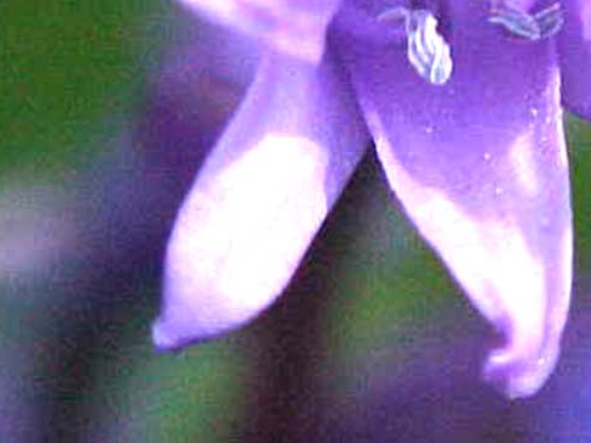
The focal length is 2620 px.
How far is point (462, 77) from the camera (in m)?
0.10
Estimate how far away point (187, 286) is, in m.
0.10
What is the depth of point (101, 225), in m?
0.12
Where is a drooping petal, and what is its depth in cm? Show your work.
Position in the image: (481, 183)
Edges: (456, 29), (547, 376)
Size in pixels = √((547 − 456)² + (376 − 29)²) = 359 px
True size ≈ 1.4 cm
Distance = focal length × true size ÷ size in pixels = 2620 × 1.4 ÷ 359 = 10.2 cm
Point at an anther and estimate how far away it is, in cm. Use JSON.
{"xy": [424, 44], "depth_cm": 10.1}
